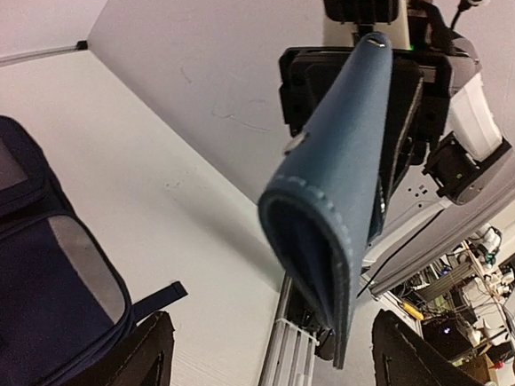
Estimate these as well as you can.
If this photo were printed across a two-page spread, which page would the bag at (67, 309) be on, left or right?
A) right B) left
B)
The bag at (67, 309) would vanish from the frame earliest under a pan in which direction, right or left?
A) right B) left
A)
